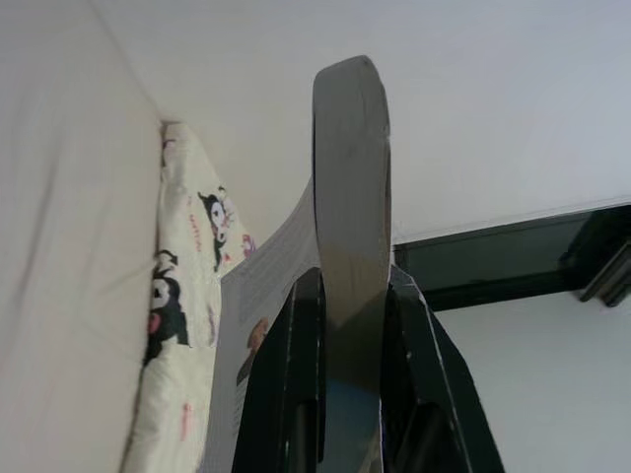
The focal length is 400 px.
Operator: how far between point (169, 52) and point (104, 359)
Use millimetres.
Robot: Straight line: 619 mm.
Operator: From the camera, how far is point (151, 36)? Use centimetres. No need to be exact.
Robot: It's roughly 81 cm from the lens.
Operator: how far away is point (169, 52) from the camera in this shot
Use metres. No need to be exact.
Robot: Somewhere near 0.84 m.
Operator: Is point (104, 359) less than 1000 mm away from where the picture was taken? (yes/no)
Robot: yes
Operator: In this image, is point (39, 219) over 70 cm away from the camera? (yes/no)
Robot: no
